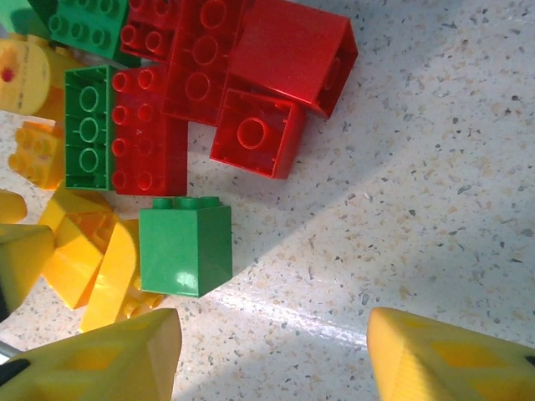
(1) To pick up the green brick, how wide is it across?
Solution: roughly 1.7 inches
